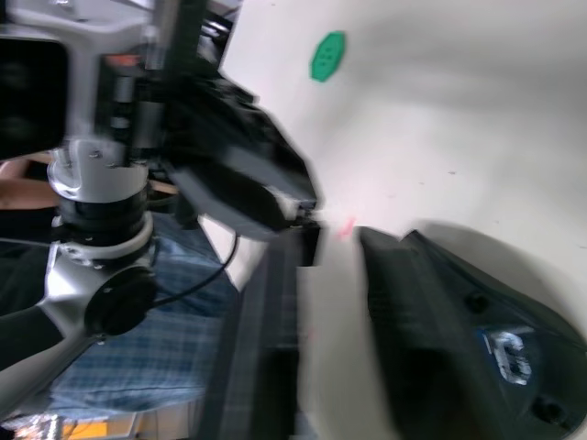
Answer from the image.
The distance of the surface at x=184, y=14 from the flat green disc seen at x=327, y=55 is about 23 cm.
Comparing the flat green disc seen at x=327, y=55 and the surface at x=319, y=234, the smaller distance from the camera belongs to the surface at x=319, y=234.
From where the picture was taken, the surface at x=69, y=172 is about 23 cm away.
